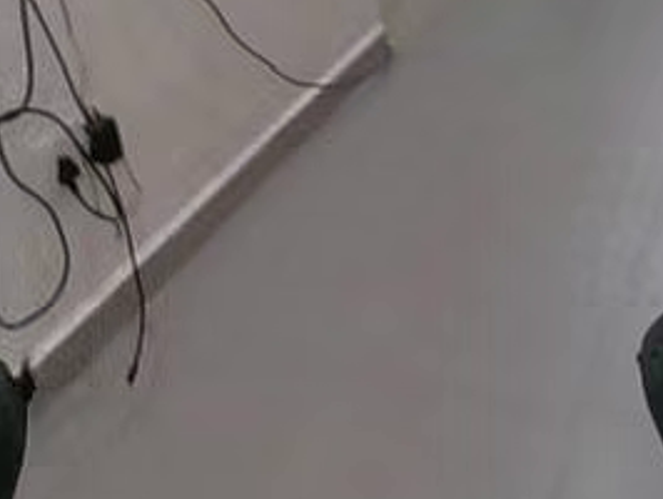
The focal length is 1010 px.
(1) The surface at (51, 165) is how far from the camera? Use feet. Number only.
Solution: 3.9
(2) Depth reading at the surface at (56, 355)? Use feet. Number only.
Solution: 4.1
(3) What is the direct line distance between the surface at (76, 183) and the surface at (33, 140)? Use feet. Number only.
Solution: 0.3
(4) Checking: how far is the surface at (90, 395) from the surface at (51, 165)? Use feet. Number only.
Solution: 0.9
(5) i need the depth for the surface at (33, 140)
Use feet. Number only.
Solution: 3.8
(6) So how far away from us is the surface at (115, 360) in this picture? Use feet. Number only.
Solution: 4.2
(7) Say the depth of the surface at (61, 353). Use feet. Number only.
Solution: 4.1
